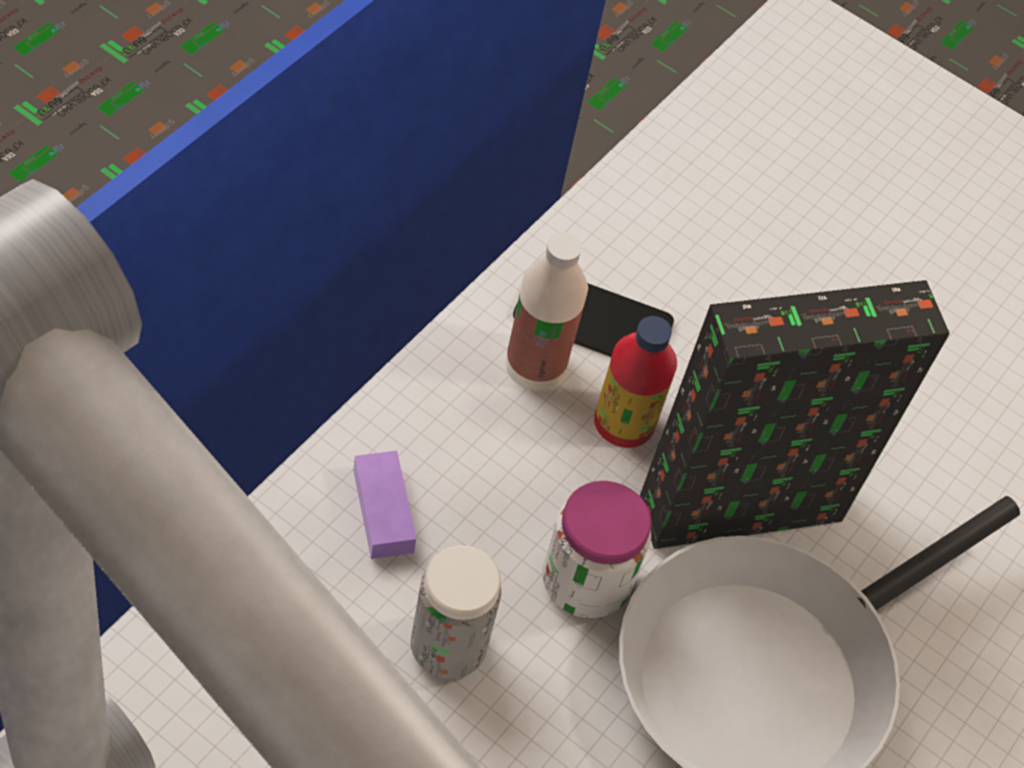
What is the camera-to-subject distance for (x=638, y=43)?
3198mm

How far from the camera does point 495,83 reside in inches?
82.36

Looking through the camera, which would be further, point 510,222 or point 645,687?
point 510,222

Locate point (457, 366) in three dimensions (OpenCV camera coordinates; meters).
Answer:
(-0.051, -0.017, 1.639)

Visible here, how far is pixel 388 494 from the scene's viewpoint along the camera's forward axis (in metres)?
1.523

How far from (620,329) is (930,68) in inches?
21.44

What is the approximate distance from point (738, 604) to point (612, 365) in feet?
0.781

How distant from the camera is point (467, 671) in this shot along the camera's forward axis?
1450 millimetres

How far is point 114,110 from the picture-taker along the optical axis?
2949mm

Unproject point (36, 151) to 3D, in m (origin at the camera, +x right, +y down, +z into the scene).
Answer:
(-0.788, -0.385, 2.878)

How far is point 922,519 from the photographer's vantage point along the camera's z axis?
5.280 ft

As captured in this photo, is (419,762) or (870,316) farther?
(870,316)

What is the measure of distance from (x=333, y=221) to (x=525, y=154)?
1.522ft

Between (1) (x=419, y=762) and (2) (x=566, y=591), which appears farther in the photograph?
(2) (x=566, y=591)

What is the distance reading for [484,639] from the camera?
4.643ft

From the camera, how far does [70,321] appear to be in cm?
73.3

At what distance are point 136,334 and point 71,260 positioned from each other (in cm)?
5.1

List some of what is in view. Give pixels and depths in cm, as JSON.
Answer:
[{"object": "box", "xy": [788, 409], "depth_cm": 139.4}, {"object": "bottle", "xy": [547, 315], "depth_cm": 153.8}]
